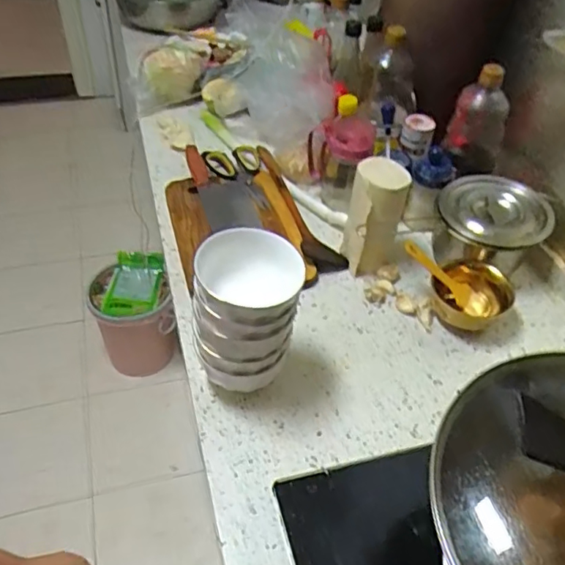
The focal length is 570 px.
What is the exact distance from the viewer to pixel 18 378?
171.1 cm

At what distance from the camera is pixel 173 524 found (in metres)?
1.38

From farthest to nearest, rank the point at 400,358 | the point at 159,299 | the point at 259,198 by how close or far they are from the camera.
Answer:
the point at 159,299
the point at 259,198
the point at 400,358

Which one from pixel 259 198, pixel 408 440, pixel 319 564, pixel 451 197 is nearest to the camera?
pixel 319 564

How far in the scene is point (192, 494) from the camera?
1430mm

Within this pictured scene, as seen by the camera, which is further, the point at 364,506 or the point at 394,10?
the point at 394,10

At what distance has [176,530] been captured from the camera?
1.37 meters

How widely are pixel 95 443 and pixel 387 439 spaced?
108.7cm

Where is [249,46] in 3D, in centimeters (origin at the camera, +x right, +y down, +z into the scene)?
(-7.3, -53.0, 128.0)

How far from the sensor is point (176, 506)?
141.4 centimetres

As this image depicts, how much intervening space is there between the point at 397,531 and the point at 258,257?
1.113 feet

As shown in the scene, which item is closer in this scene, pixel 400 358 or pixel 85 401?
pixel 400 358

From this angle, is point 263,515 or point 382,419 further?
point 382,419

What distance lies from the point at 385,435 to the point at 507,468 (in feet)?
0.54

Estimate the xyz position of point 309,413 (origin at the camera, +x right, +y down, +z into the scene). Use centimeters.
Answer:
(3.4, 16.8, 73.1)

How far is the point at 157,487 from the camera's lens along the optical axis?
145.6cm

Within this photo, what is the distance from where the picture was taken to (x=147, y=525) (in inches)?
54.52

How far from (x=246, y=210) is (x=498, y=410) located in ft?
1.83

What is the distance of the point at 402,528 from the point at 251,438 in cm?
20.3

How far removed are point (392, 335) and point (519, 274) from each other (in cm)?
24.9

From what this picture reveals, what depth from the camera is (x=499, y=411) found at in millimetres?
596

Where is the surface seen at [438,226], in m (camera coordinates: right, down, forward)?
(0.242, -0.087, 0.883)

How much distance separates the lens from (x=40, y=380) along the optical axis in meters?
1.69
